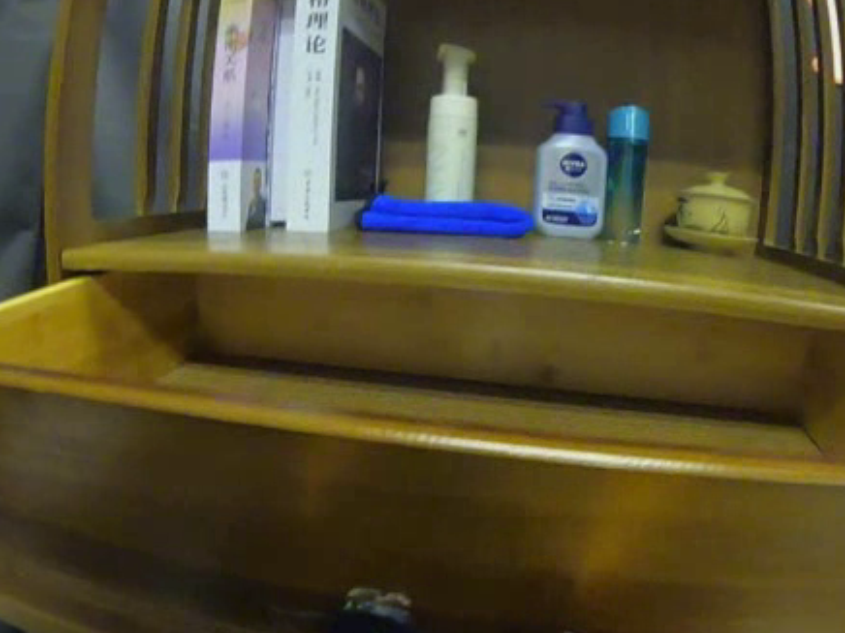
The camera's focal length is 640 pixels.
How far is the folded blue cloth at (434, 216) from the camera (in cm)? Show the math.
True size ≈ 13.5 cm
Opposite edges: (361, 213), (531, 221)
Size in pixels = √((531 − 361)² + (221 − 213)²) = 170 px
Depth = focal length × true size ÷ size in pixels = 640 × 13.5 ÷ 170 = 50.8 cm
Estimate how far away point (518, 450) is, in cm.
12.7
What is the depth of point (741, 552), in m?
0.125
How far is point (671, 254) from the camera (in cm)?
47.3
